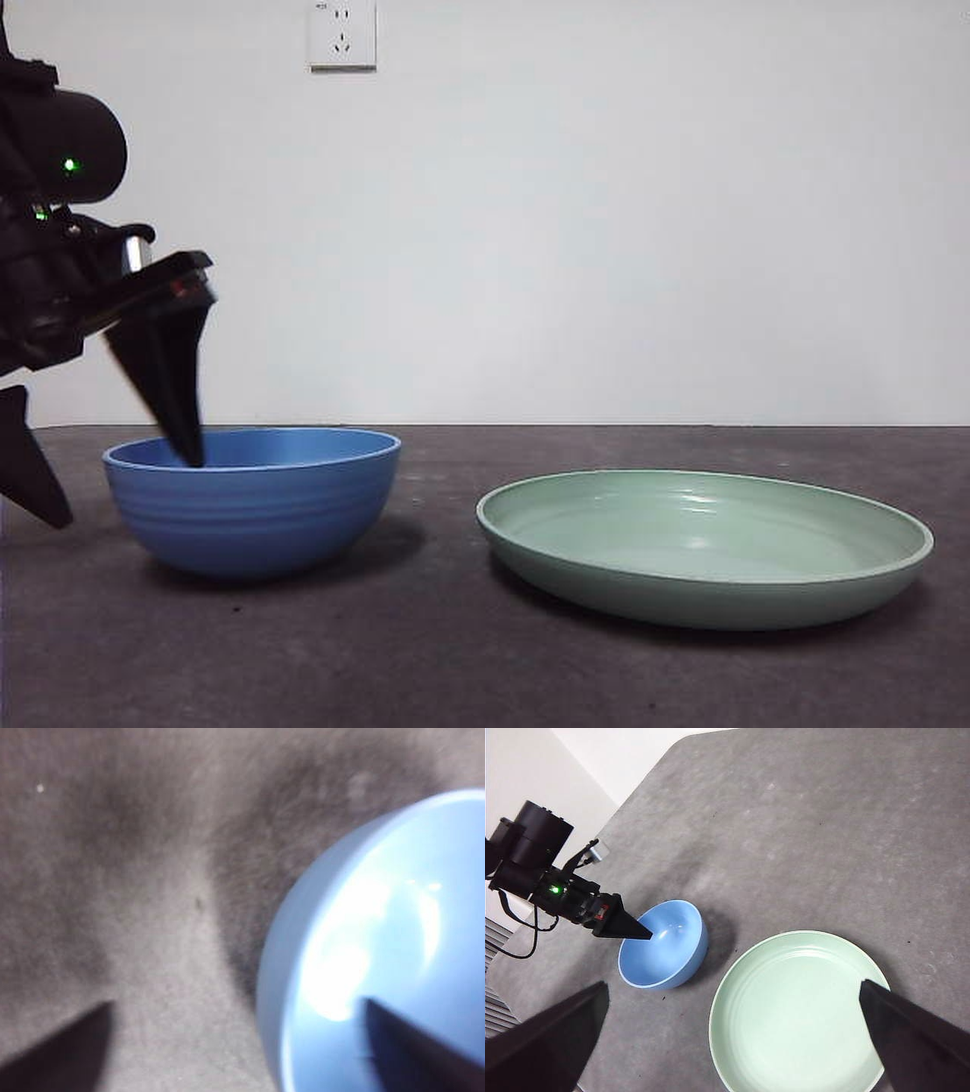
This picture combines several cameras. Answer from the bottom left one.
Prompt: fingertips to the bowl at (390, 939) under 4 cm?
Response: no

